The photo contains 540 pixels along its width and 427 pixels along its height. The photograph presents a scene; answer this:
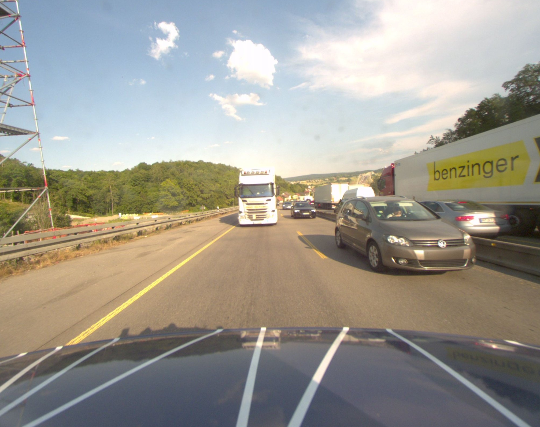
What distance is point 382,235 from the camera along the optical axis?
5.61 meters

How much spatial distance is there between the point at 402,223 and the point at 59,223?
72.3 metres

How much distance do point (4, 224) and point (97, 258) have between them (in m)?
53.1

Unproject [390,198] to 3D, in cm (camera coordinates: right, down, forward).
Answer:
(849, -105, 1736)

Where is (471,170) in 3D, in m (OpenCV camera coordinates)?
(8.42, -1.80, 10.39)

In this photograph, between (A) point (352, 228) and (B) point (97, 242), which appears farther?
(B) point (97, 242)

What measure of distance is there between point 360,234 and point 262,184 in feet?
31.8

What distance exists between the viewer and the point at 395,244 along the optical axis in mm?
5397

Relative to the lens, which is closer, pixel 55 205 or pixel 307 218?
pixel 307 218

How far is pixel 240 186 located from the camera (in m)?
15.1

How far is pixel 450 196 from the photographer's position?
38.0ft

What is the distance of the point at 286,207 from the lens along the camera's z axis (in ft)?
144

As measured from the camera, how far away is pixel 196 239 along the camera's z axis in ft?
38.2

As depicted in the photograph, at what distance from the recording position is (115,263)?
7142 mm

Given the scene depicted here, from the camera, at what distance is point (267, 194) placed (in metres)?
16.4

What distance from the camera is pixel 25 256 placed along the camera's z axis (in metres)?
6.11

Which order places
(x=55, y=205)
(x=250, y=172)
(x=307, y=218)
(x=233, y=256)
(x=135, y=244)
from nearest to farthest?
(x=233, y=256), (x=135, y=244), (x=250, y=172), (x=307, y=218), (x=55, y=205)

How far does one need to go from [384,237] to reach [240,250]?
4810 millimetres

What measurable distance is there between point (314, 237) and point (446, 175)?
23.4 ft

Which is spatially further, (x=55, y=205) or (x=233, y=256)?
(x=55, y=205)

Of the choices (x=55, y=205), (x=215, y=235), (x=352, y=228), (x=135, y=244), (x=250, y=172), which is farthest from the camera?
(x=55, y=205)

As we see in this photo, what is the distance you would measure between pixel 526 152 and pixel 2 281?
1526 centimetres

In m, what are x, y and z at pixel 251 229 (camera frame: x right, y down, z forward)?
(-1.17, 0.96, 15.28)
